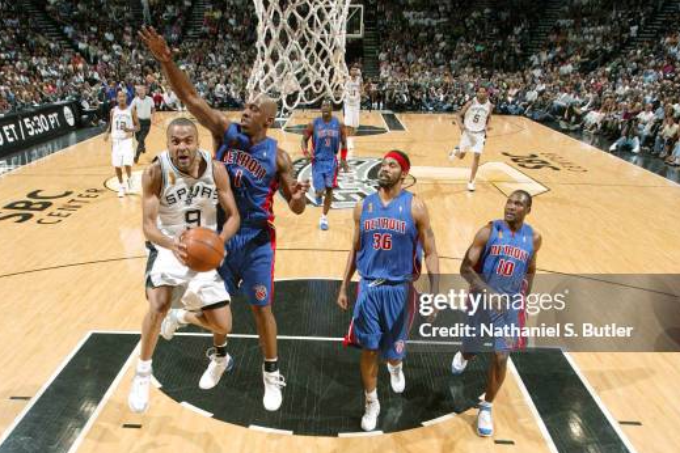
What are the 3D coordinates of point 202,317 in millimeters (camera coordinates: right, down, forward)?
(-921, 609, 3994)

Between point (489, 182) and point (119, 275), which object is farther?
point (489, 182)

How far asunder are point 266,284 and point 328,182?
4389mm

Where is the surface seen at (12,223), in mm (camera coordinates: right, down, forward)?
(-4711, -47, 8542)

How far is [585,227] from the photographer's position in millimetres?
8928

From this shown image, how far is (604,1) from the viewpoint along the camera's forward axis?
24.4 metres

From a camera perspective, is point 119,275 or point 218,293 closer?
point 218,293

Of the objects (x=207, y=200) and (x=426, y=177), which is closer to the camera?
(x=207, y=200)

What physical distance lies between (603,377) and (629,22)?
21.9 m

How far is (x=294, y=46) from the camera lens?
12.6 m

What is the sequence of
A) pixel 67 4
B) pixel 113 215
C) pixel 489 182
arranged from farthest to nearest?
pixel 67 4
pixel 489 182
pixel 113 215

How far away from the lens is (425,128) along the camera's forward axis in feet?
59.5

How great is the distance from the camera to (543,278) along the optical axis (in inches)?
277

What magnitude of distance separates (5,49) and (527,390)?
2184 centimetres

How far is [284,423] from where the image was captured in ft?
13.9

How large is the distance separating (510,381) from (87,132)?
14496 millimetres

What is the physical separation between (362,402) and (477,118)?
23.3 ft

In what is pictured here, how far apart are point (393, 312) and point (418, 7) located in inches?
1012

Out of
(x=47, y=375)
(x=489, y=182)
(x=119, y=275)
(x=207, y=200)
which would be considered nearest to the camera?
(x=207, y=200)

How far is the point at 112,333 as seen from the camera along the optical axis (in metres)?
5.42

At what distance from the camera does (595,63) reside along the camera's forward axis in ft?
72.9

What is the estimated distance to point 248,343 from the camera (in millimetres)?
5271

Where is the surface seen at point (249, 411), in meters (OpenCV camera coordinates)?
(-0.66, 1.35, 4.34)
